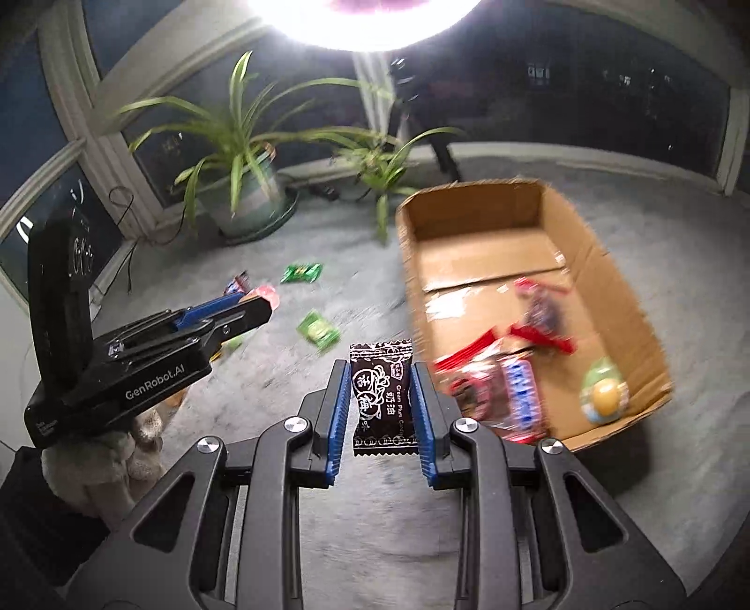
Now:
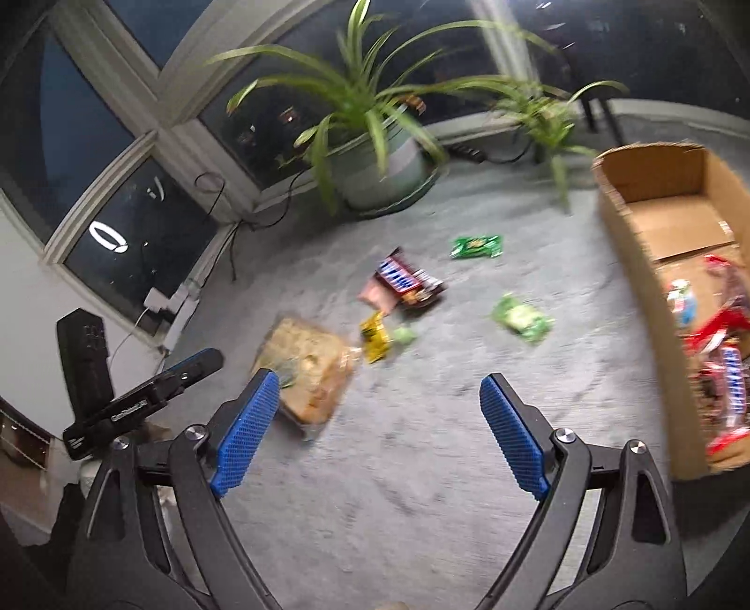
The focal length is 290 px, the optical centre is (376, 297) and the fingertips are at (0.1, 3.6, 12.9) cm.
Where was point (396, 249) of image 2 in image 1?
[243, 273]
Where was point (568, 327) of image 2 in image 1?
[355, 339]
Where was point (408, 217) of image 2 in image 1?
[261, 246]
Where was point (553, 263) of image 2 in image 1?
[359, 288]
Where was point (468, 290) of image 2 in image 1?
[287, 307]
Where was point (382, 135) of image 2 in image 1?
[238, 179]
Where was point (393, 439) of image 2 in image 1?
[220, 420]
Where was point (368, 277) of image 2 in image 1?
[220, 294]
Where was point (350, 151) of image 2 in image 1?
[218, 189]
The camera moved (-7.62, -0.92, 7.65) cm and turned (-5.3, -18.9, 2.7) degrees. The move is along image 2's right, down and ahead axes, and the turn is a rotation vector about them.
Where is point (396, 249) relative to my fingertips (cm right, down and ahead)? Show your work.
Same point in image 1: (243, 273)
Lens distortion: too large to triangulate
Estimated depth ≈ 31.2 cm
Right of the camera = (x − centre x) × depth / focal length = (396 − 376) × 31.2 / 290 = 2.2 cm
Down from the camera = (y − centre y) × depth / focal length = (249 − 297) × 31.2 / 290 = -5.2 cm
From the fingertips = (right, down, depth) − fingertips = (2.2, -5.2, 31.2) − (0.1, 3.6, 12.9) = (2.1, -8.8, 18.3) cm
Between the fingers? no
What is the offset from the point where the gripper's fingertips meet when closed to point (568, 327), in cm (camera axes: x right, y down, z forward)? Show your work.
Same point in image 1: (355, 339)
Lens distortion: too large to triangulate
Estimated depth ≈ 18.3 cm
Right of the camera ≈ 14.5 cm
Down from the camera ≈ 2.3 cm
From the fingertips = (right, down, depth) − fingertips = (14.5, 2.3, 18.3) − (0.1, 3.6, 12.9) = (14.4, -1.3, 5.4) cm
Between the fingers? no
